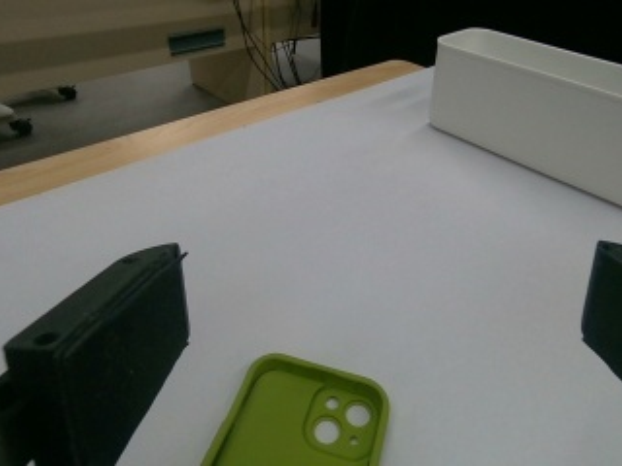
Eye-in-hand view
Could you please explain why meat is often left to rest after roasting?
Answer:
Resting lets the juices settle back through the meat, so less of them run out when it is carved.
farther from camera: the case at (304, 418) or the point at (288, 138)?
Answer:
point at (288, 138)
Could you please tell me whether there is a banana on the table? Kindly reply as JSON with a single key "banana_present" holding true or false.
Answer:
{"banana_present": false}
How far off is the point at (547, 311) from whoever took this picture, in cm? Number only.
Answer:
27.0
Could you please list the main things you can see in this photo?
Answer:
I can see a green phone case, a long white bin, two dark gripper fingers, a white-covered table with a wooden edge, and some cables in the background.
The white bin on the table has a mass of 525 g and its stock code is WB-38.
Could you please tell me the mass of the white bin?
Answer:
525 g
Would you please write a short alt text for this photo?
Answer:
A robot gripper's view of a green phone case and a white bin on a white-topped table.
